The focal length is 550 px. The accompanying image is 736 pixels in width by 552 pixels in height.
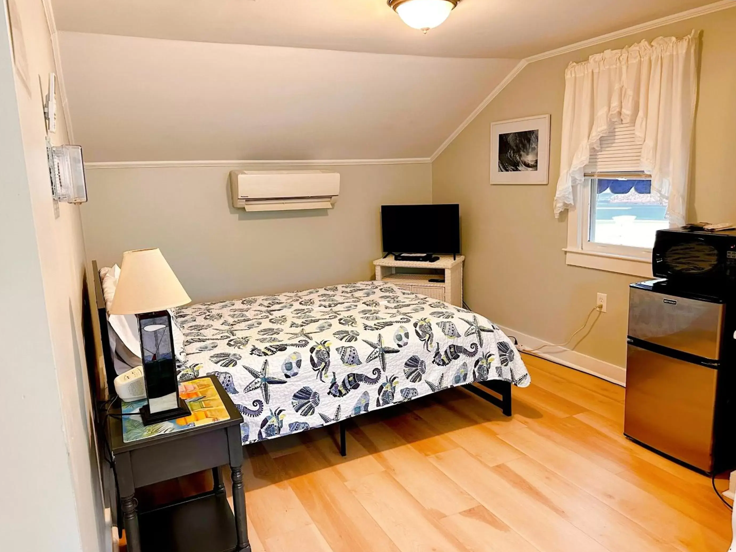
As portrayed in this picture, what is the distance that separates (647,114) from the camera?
3.04 m

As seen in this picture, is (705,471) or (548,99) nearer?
(705,471)

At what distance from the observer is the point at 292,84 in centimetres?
361

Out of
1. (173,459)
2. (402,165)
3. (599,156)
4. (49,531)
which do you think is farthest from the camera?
(402,165)

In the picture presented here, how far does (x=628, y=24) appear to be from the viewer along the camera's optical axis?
3.03 meters

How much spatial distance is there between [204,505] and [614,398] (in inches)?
97.8

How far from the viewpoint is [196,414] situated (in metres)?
1.89

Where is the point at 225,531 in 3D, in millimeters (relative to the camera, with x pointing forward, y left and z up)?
(1991, 519, -933)

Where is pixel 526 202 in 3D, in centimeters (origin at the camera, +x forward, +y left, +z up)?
(405, -119, 55)

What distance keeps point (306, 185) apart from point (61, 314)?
3.17 meters

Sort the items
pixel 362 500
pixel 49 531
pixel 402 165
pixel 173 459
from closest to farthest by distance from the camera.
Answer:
pixel 49 531 < pixel 173 459 < pixel 362 500 < pixel 402 165

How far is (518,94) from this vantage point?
400 cm

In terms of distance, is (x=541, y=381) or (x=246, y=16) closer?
(x=246, y=16)

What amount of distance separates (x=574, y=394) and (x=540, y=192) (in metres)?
1.45

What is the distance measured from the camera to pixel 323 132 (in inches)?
168

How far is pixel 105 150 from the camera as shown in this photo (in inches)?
148

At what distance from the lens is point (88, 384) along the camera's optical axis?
199 cm

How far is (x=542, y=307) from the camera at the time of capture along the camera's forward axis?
13.4ft

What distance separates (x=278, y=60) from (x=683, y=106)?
231 cm

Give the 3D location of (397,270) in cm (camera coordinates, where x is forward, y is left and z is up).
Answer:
(509, -27, 5)

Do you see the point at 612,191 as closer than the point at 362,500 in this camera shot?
No

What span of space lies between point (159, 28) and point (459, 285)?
9.87 feet

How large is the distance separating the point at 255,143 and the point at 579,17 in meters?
2.39
